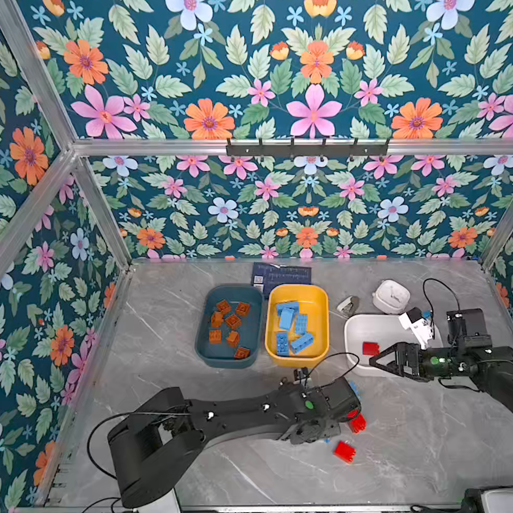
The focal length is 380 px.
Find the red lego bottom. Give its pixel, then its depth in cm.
(342, 450), 85.3 cm
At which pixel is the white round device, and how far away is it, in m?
(391, 297), 1.086 m
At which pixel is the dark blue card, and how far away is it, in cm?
(266, 276), 116.3 cm
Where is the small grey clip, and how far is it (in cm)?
(348, 307), 108.5 cm
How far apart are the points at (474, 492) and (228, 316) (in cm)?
69.1
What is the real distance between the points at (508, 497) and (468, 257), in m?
0.833
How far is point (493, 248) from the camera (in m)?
1.190
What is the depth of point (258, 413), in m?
0.542
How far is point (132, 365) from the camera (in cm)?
98.2
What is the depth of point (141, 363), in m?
0.996
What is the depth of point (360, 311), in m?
1.091
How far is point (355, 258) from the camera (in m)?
1.248
